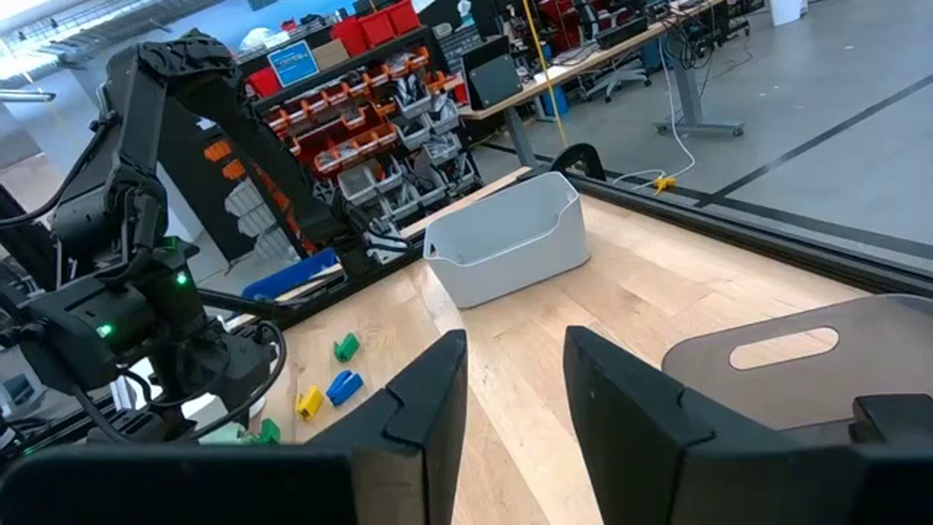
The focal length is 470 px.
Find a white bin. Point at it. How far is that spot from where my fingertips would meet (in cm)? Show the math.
Where the fingertips would meet: pixel (514, 346), depth: about 10.9 cm
White bin: pixel (526, 218), depth: about 65.9 cm
Ahead = object depth - fingertip depth = 65.9 - 10.9 = 55.0 cm
Right of the fingertips: about 7.0 cm
Down from the fingertips: about -8.5 cm
Distance = sqrt(ahead^2 + right^2 + down^2) = sqrt(55.0^2 + 7.0^2 + (-8.5)^2) = 56.1 cm
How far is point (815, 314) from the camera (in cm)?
26.0
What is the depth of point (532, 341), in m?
0.473
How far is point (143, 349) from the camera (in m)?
0.397
